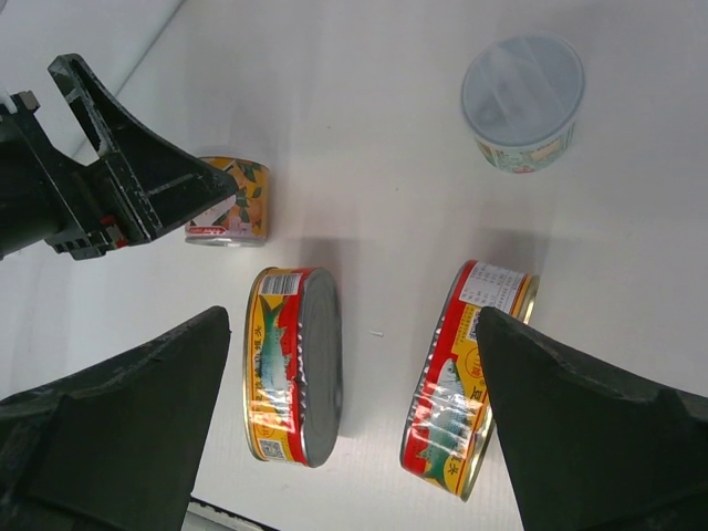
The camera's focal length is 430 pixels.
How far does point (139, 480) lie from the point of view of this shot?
It's about 0.089 m away.
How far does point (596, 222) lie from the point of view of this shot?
It's about 0.285 m away.
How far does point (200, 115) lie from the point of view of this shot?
It's about 0.422 m away.
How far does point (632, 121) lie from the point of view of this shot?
It's about 0.281 m away.
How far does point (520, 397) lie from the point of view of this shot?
It's about 0.108 m away.
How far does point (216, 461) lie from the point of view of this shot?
It's about 0.390 m away.
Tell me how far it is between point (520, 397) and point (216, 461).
About 0.360 m.
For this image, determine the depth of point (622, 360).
It's roughly 0.274 m from the lens.
